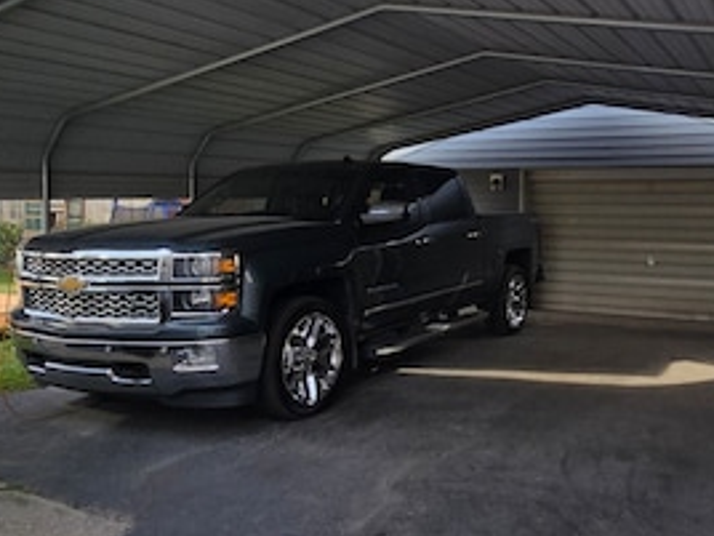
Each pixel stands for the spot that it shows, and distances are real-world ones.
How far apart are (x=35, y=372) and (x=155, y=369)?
1.11 metres

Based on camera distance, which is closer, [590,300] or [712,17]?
[712,17]

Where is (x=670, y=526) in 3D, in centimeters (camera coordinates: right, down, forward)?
(161, 133, 389)

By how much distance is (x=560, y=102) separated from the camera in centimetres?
983

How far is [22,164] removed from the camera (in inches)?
328

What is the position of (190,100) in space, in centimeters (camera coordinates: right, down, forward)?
(-160, -170, 828)

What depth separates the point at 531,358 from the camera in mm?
8305

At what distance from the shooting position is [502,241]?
30.6 ft

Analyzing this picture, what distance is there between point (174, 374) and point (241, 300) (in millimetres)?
636

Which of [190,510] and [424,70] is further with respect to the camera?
[424,70]

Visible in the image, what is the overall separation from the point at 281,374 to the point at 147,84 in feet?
10.3

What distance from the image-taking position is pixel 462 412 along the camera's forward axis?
6225 millimetres

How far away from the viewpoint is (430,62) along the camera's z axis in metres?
7.33

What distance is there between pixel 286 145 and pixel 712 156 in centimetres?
559

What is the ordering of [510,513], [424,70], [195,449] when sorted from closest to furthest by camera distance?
[510,513]
[195,449]
[424,70]

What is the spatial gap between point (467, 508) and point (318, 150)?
24.9 feet

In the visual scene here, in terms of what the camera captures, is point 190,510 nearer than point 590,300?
Yes

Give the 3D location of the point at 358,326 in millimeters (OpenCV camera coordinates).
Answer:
(55, 479, 6702)

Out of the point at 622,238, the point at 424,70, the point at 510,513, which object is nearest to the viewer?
the point at 510,513

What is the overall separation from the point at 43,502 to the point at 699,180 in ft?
28.9

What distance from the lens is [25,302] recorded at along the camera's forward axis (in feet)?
20.9

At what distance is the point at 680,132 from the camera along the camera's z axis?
989cm

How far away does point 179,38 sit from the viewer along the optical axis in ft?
20.7
